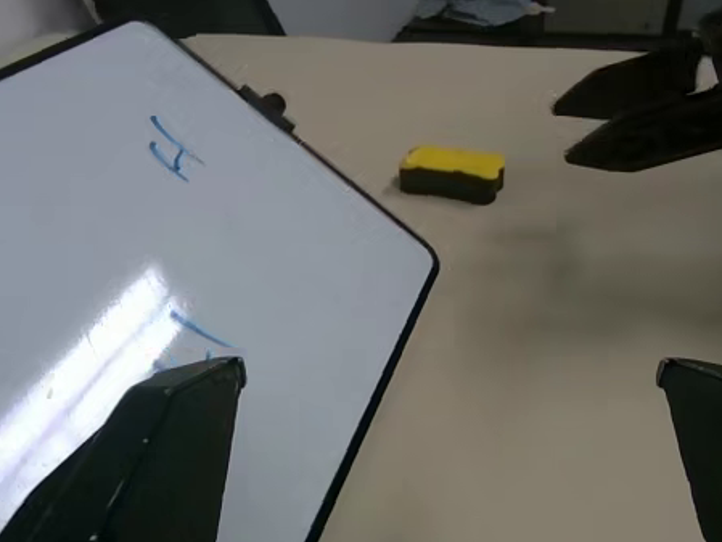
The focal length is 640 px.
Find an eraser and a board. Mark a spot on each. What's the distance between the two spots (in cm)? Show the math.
Eraser: pixel (451, 174), depth: about 42.6 cm
Board: pixel (79, 259), depth: about 22.3 cm
Difference across the image: about 16.6 cm
Depth difference = 42.6 - 22.3 = 20.3 cm
Total distance = sqrt(difference across the image^2 + depth difference^2) = sqrt(16.6^2 + 20.3^2) = 26.2 cm
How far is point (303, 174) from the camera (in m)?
0.318
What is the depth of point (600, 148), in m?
0.321
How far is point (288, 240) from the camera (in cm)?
28.9
